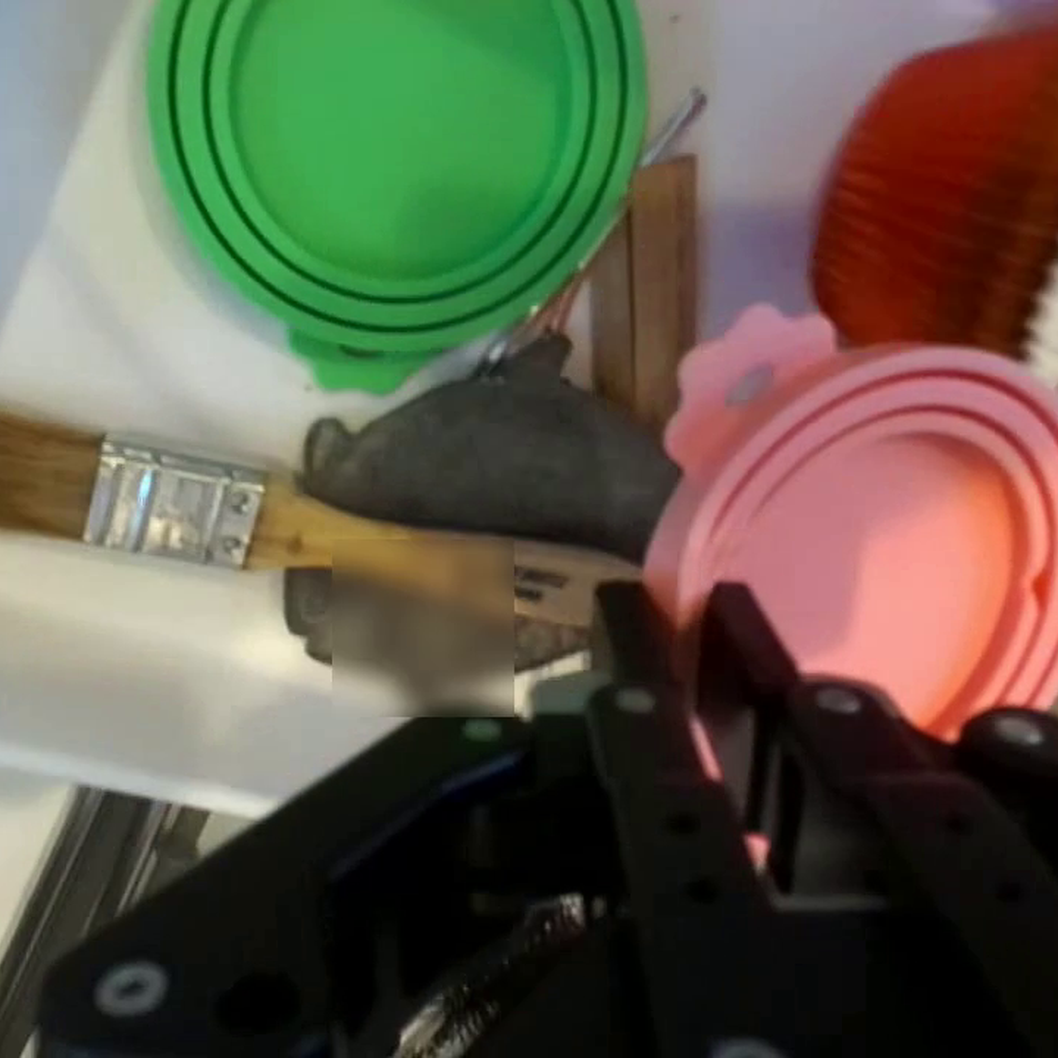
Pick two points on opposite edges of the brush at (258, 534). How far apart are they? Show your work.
Physical size: about 2.0 cm
Edge pixels: (251, 570), (272, 473)
Size in pixels = sqrt((272 - 251)^2 + (570 - 473)^2) = 99 px
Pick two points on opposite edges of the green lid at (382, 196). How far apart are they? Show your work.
Physical size: about 8.1 cm
Edge pixels: (168, 196), (620, 196)
Size in pixels = 620 - 168 = 452 px
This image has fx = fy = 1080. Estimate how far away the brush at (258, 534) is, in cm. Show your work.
Depth = focal length * physical size / size in pixels = 1080 * 2.0 / 99 = 21.8 cm
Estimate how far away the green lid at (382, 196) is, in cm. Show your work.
Depth = focal length * physical size / size in pixels = 1080 * 8.1 / 452 = 19.4 cm
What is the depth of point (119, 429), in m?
0.207
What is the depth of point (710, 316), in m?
0.227
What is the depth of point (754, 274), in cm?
22.5
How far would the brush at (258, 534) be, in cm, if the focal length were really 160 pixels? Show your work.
Depth = focal length * physical size / size in pixels = 160 * 2.0 / 99 = 3.2 cm
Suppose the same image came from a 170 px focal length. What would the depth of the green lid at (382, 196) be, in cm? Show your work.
Depth = focal length * physical size / size in pixels = 170 * 8.1 / 452 = 3.0 cm
